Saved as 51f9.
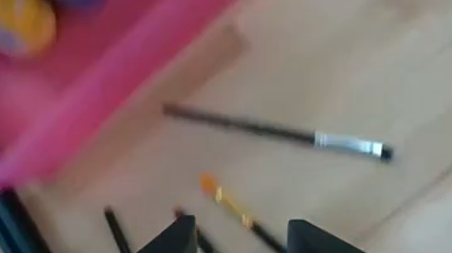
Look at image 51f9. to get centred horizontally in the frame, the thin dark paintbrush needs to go left.
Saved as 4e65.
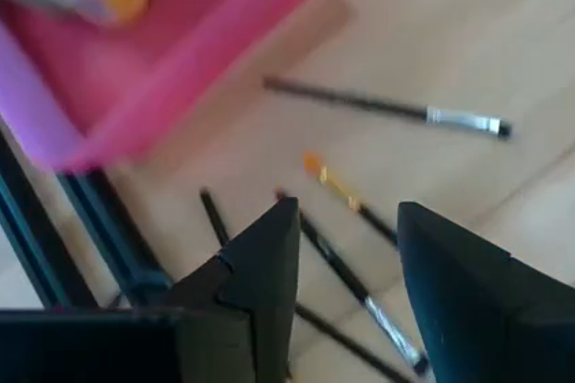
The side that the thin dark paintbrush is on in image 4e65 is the right.
